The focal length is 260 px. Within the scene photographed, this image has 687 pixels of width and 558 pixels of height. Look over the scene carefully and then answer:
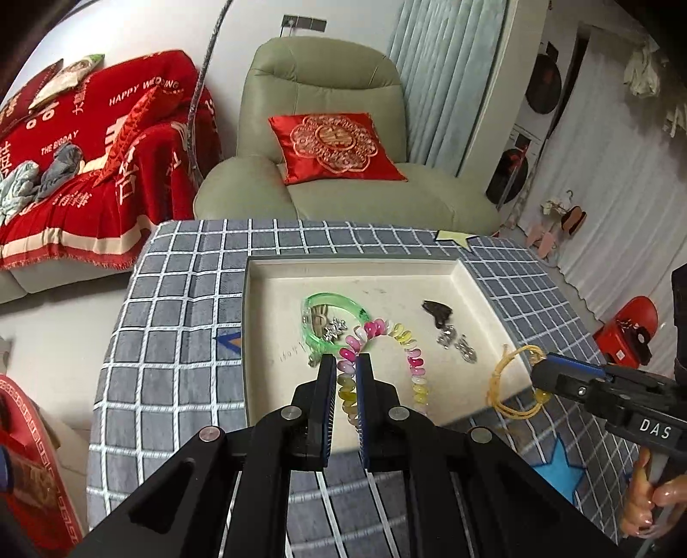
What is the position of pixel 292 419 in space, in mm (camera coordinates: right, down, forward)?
(-17, 40, 77)

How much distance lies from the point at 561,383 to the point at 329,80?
1268 millimetres

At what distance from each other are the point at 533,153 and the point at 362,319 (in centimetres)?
220.2

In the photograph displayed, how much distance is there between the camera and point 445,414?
22.6 cm

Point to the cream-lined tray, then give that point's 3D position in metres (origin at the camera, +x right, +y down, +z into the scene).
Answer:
(275, 283), at (-0.083, -0.011, 0.302)

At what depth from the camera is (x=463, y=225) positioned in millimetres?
763

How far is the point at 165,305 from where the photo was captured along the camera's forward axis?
24.7 cm

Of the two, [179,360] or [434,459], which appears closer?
[434,459]

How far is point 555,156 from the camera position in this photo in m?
1.544

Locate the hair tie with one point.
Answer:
(500,386)

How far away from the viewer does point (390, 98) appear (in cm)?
101.0

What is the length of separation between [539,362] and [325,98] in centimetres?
119.2

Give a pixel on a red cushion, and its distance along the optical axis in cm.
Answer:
[335,146], 79.1 cm

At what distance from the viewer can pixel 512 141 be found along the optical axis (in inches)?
53.06

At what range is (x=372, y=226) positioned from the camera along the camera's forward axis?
1.448 ft

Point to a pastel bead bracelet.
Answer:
[413, 365]

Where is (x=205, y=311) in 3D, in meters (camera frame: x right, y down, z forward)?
(-0.153, 0.020, 0.259)

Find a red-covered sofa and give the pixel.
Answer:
[86, 163]

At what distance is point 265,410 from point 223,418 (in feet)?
0.128

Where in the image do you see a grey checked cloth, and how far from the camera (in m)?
(172, 326), 0.233 m

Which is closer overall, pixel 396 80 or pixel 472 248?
pixel 472 248

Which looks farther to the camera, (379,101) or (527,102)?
(527,102)

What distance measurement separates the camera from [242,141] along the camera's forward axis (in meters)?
0.907
